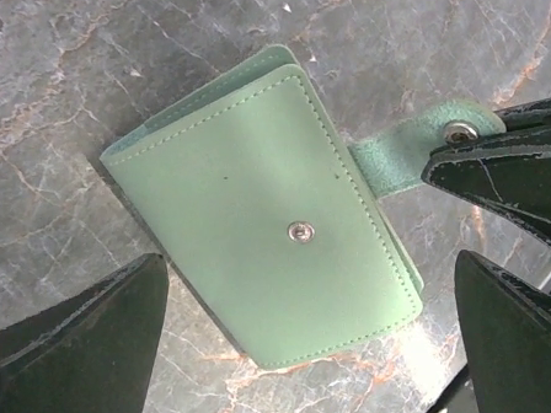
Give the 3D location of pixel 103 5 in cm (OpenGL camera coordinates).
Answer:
(-5.9, 6.9, -18.7)

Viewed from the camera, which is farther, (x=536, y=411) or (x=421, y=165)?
(x=421, y=165)

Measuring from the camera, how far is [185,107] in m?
0.171

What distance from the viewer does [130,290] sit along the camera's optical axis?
12.1 centimetres

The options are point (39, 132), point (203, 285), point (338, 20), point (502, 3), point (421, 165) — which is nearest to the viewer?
point (421, 165)

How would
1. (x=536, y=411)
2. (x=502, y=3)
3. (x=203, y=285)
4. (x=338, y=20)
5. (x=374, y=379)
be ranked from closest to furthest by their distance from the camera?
1. (x=536, y=411)
2. (x=203, y=285)
3. (x=338, y=20)
4. (x=374, y=379)
5. (x=502, y=3)

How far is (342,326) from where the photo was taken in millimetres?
197

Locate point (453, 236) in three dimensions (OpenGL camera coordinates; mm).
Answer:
(98, -17, -286)

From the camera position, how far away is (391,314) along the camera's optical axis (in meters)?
0.189

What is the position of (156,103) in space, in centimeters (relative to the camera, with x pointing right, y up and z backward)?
(-4.3, 3.8, -19.9)

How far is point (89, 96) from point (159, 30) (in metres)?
0.036

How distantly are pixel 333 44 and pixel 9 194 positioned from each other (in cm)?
14.4

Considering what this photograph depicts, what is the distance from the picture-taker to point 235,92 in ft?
0.522

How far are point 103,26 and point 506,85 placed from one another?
226mm

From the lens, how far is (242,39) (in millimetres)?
214

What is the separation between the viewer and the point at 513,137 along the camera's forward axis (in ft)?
0.440

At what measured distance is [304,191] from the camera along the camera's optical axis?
171 mm

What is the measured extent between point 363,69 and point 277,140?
0.102 m

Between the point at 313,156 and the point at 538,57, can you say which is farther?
the point at 538,57

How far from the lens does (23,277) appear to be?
0.592 feet

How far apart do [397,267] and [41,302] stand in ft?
0.395

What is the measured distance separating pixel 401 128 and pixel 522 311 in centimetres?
7.1

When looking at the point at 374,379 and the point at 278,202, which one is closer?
the point at 278,202
